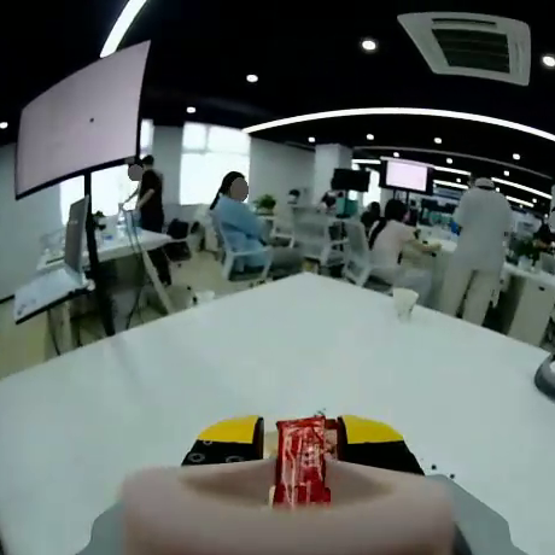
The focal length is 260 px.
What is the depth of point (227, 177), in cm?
177.2
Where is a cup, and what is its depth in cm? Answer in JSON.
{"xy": [403, 302], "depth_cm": 68.5}
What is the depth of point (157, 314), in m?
2.205
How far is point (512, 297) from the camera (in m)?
1.928
